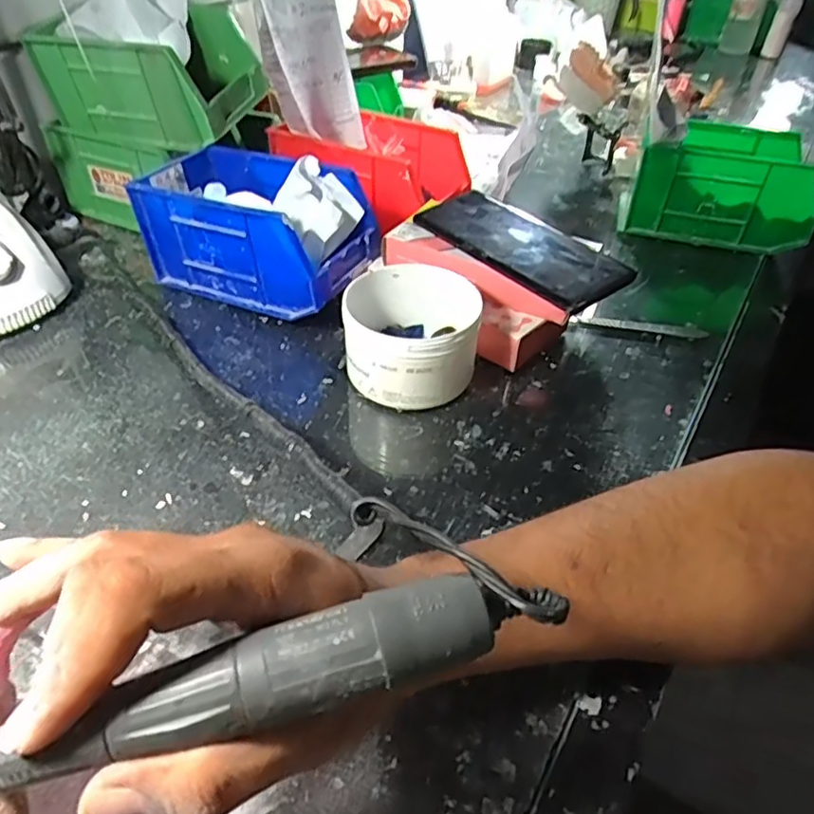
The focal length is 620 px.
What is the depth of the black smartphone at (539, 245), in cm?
46.3
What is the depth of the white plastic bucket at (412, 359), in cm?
43.2
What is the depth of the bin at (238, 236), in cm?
50.6
